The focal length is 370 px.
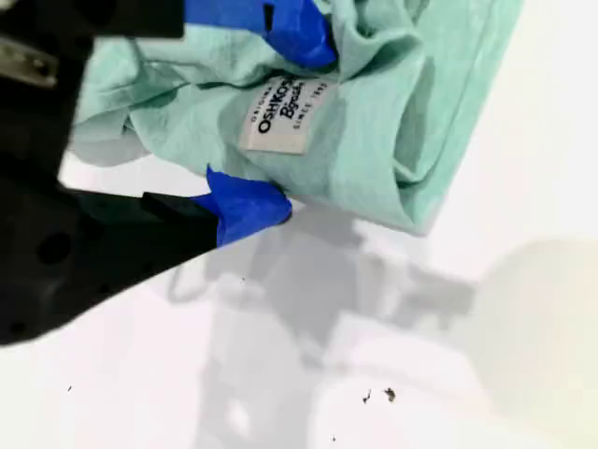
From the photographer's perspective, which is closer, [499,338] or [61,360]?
[499,338]

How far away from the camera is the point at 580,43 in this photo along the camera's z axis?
6.5cm

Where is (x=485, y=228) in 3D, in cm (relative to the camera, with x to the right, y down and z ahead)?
(3.7, 0.0, 7.5)

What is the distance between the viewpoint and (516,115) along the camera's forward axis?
71mm

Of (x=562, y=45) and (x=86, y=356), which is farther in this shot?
(x=86, y=356)

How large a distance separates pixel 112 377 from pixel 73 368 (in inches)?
1.88

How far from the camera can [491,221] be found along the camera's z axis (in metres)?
0.074

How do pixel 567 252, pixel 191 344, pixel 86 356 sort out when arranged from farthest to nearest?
1. pixel 86 356
2. pixel 191 344
3. pixel 567 252

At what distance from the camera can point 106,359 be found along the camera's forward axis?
178mm

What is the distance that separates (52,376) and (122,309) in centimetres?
10.3

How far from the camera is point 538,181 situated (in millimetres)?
69

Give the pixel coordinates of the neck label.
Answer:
(281,116)

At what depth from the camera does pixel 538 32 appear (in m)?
0.069

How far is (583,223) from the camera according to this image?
6.5cm

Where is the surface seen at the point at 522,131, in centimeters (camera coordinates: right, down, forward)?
(4.2, -1.9, 7.0)

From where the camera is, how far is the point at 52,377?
0.728ft
